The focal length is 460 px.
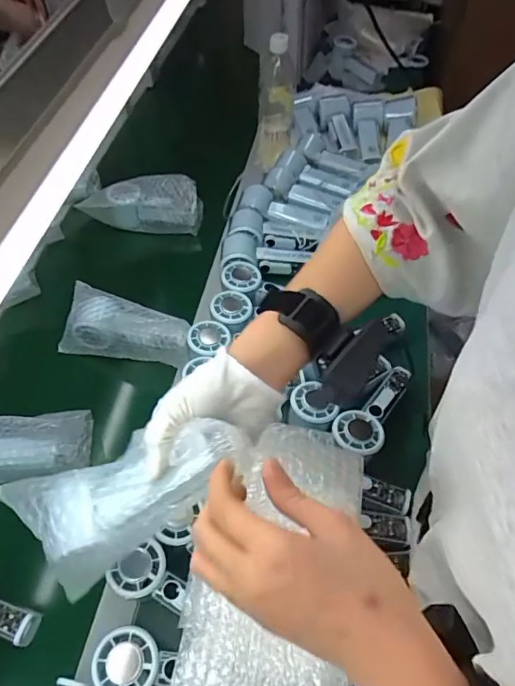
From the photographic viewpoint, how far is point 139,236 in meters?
0.841

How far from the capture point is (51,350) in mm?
724

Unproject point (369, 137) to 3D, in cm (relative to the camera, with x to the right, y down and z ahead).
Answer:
(20.6, -38.5, 93.1)

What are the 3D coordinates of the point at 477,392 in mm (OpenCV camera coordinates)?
(94, 22, 206)

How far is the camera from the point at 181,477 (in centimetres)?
29.1

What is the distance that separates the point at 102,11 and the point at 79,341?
0.439m

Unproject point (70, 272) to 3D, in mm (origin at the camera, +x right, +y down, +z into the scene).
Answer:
(-337, -126, 823)

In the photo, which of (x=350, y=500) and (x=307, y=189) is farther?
(x=307, y=189)

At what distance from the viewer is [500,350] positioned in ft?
0.670

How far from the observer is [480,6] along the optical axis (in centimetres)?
149.4

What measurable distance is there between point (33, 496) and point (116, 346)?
339 mm

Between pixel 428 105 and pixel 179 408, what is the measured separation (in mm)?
995

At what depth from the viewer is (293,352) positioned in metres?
0.341

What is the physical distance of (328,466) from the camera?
45.0cm

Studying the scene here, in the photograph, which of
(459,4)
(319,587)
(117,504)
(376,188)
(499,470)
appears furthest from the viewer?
(459,4)

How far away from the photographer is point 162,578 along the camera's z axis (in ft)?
1.397

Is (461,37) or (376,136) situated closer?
(376,136)

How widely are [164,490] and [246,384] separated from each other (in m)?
0.091

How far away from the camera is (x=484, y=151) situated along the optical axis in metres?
0.290

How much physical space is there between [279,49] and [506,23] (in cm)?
120.1

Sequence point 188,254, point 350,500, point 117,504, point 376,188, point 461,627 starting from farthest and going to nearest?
point 188,254
point 350,500
point 376,188
point 117,504
point 461,627

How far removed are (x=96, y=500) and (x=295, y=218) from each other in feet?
1.965

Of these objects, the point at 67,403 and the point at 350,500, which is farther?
the point at 67,403
